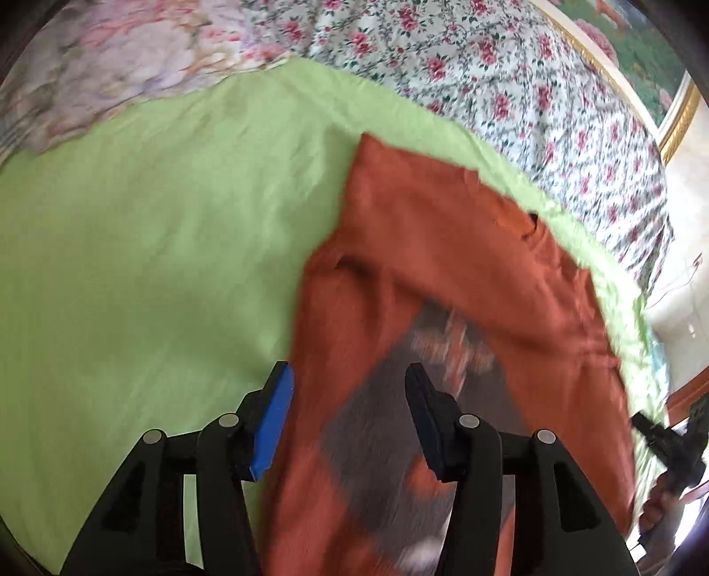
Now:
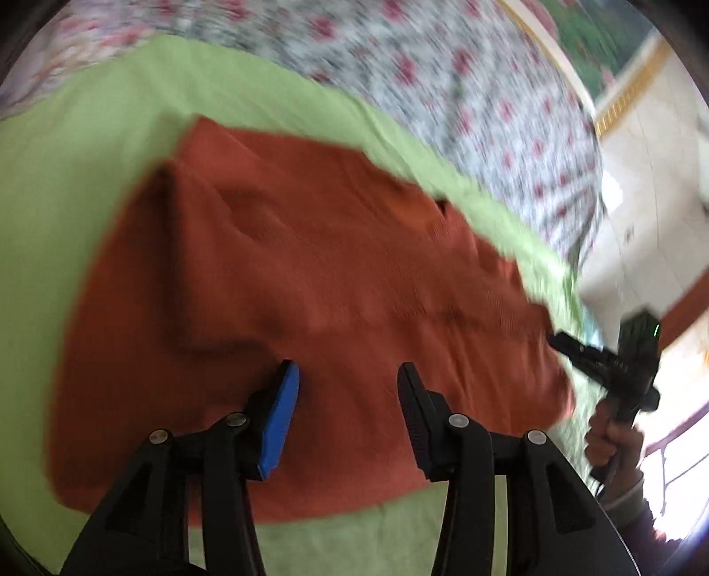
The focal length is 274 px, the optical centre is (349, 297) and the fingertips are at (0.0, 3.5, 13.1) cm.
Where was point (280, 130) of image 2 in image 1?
[415, 150]
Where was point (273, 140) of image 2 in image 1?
[415, 156]
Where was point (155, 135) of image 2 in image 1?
[329, 142]
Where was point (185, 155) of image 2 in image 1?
[358, 160]
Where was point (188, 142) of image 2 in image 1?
[357, 150]
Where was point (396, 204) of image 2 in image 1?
[499, 213]
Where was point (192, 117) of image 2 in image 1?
[354, 131]
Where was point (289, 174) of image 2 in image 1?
[427, 183]
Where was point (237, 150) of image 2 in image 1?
[393, 160]
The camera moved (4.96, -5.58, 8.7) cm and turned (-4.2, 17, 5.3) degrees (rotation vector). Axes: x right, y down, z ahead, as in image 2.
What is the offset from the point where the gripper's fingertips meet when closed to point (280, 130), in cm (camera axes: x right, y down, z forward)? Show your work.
Match in image 1: (415, 150)
Lens distortion: too large to triangulate
Depth ≈ 25.2 cm
Right of the camera ≈ -7.6 cm
Down from the camera ≈ -18.2 cm
Offset = (right, down, depth) - fingertips = (-7.6, -18.2, 25.2) - (0.0, 3.5, 13.1) = (-7.6, -21.7, 12.1) cm
Is that point where the fingertips would close? no
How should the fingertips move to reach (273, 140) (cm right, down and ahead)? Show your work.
Match in image 1: (415, 156)
Lens distortion: too large to triangulate
Depth ≈ 22.6 cm
Right of the camera ≈ -7.4 cm
Down from the camera ≈ -15.3 cm
Offset = (right, down, depth) - fingertips = (-7.4, -15.3, 22.6) - (0.0, 3.5, 13.1) = (-7.4, -18.8, 9.5) cm
Is that point where the fingertips would close? no
